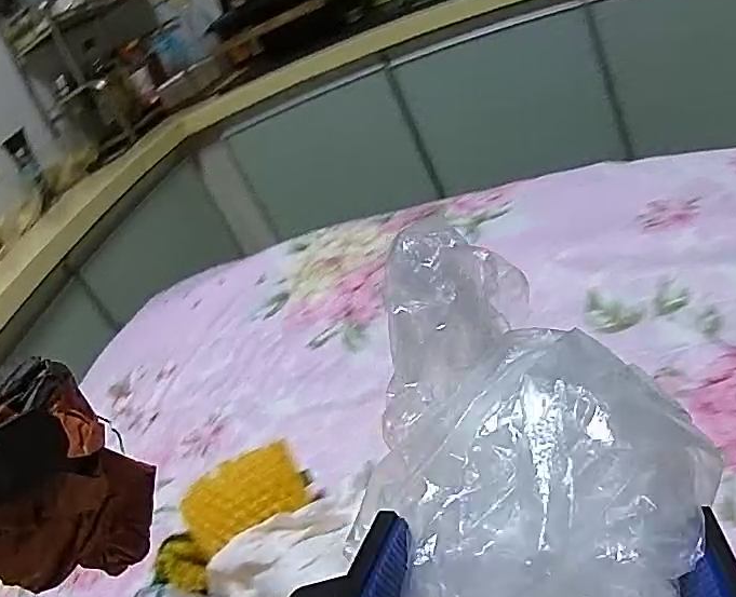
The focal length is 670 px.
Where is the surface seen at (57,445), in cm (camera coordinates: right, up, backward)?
(-8.5, -3.5, -16.1)

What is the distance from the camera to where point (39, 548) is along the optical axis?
0.162m

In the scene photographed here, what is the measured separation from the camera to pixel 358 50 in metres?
1.136

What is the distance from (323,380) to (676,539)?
0.340 meters

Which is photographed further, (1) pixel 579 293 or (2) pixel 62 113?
(2) pixel 62 113

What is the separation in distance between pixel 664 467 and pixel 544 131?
112.3 centimetres

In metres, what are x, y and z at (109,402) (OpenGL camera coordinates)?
(-0.231, -0.083, -0.551)

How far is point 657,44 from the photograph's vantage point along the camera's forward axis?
1006mm

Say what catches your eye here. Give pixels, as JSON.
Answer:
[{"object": "crumpled clear plastic bag", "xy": [551, 565]}]

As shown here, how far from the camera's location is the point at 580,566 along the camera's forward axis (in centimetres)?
9.8

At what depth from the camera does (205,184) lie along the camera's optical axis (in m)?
1.335

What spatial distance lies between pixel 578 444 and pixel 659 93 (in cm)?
112.4

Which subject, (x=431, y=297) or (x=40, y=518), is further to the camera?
(x=40, y=518)

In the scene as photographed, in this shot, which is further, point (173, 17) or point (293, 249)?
point (173, 17)

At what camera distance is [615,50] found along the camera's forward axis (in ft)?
3.387

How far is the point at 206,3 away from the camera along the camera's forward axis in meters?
1.627

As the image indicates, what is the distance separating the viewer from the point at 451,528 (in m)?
0.111

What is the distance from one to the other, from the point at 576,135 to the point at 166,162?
76.2 centimetres
